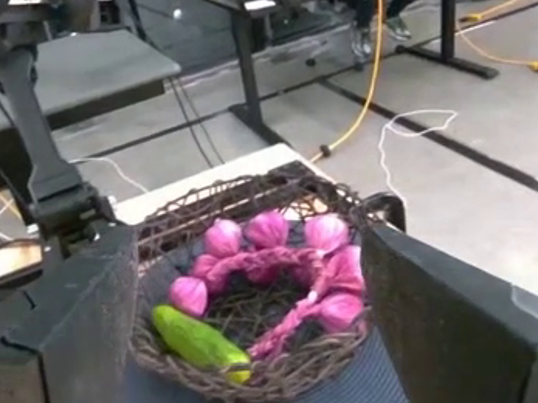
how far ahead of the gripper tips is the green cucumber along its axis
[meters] 0.301m
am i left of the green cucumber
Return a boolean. False
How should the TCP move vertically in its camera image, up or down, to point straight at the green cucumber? Down
